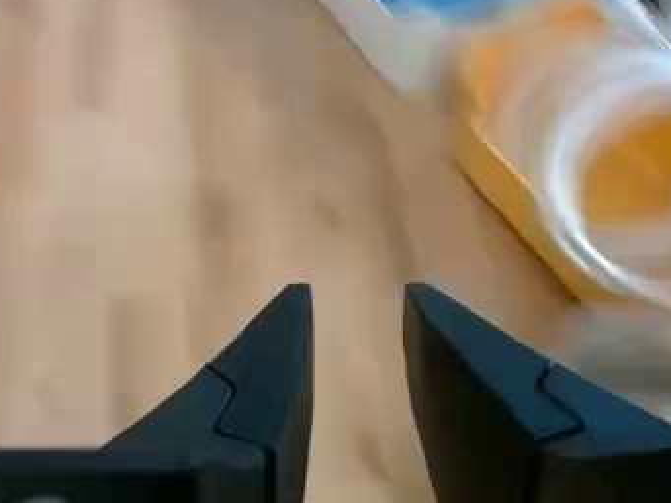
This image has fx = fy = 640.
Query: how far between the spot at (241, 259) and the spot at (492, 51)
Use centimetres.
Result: about 19.3 cm
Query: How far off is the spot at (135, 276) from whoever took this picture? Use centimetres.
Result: about 34.9 cm
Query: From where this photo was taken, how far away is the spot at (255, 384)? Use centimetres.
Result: about 7.2 cm
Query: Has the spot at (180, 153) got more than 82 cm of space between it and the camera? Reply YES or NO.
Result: NO
